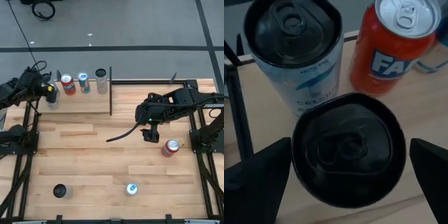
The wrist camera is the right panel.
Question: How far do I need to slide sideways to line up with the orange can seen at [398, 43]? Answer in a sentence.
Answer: The left/right displacement of the orange can seen at [398, 43] relative to the tool tip is 0.038 m right.

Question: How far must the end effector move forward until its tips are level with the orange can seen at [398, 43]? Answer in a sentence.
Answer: Counting only the direction the gripper points, the orange can seen at [398, 43] is ahead of the jaw tips by 0.073 m.

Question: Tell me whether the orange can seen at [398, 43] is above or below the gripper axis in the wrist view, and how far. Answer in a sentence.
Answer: In the wrist view, the vertical jog that puts the tool tip in line with the orange can seen at [398, 43] is 0.054 m up.

